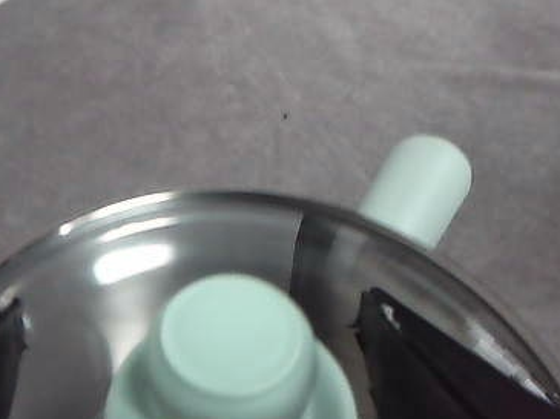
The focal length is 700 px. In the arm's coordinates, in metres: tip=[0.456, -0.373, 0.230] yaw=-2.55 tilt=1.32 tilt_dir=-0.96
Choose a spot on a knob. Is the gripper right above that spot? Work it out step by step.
Knob: at (230, 384)
Going straight down, the gripper lands at: (200, 328)
Error right in the picture ≈ 0.004 m
Error up in the picture ≈ -0.010 m
Picture right, in the arm's axes = (cos(yaw), sin(yaw)) = (cos(-2.55), sin(-2.55)) = (-0.830, -0.558)
Picture up, in the arm's axes = (-sin(yaw), cos(yaw)) = (0.558, -0.830)
Move = error right × picture right + error up × picture up = 0.004 × (-0.830, -0.558) + (-0.010) × (0.558, -0.830) = (-0.009, 0.006) m
Goal = tip + move = (0.456, -0.373) + (-0.009, 0.006) = (0.447, -0.367) m
Distance to move = √((-0.009)² + 0.006²) = 0.011 m
Lined up (within 0.02 m)? 0.011 < 0.02, so yes
